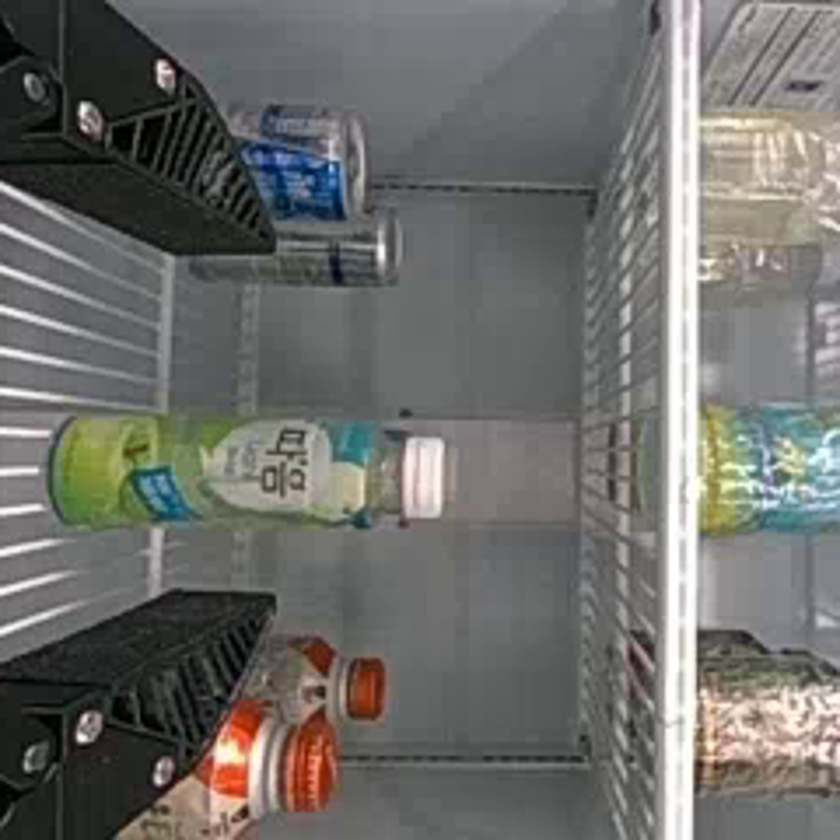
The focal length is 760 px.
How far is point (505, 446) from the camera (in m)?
0.64
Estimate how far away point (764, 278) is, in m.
0.49
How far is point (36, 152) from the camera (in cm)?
12.4
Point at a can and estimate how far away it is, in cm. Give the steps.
Location: (299, 141)
Edge pixels: (295, 106), (295, 218)
Apparent size = 218 − 106 = 112 px
Actual size ≈ 5.1 cm
Depth = focal length × actual size ÷ apparent size = 760 × 5.1 ÷ 112 = 34.6 cm
